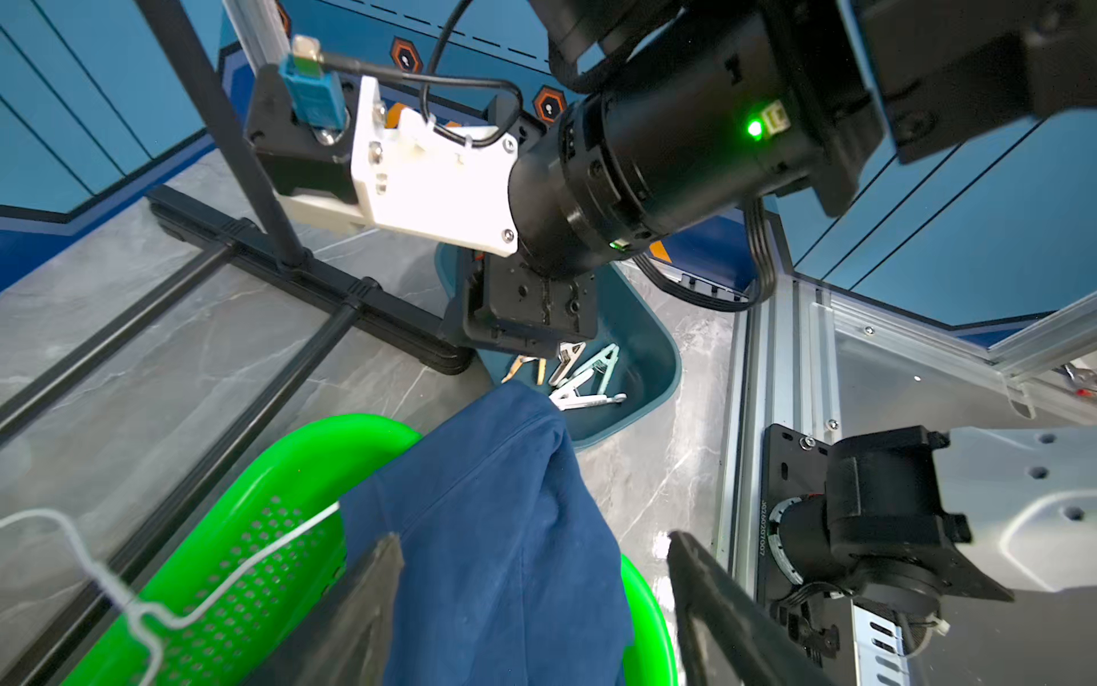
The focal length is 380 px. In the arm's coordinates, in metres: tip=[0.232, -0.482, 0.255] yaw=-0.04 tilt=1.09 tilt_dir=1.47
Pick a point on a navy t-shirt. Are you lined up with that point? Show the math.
Navy t-shirt: at (492, 534)
Spot straight below the gripper: (508, 595)
Error right in the image ≈ -0.011 m
Error up in the image ≈ 0.027 m
Image right, in the arm's axes = (cos(yaw), sin(yaw)) = (cos(-0.04), sin(-0.04)) = (0.999, -0.040)
Image up, in the arm's axes = (-sin(yaw), cos(yaw)) = (0.040, 0.999)
Move = error right × image right + error up × image up = -0.011 × (0.999, -0.040) + 0.027 × (0.040, 0.999) = (-0.010, 0.027) m
New position = tip + move = (0.232, -0.482) + (-0.010, 0.027) = (0.222, -0.455) m
Distance to move = √((-0.010)² + 0.027²) = 0.029 m
Lined up (within 0.02 m)? 0.029 ≥ 0.02, so no
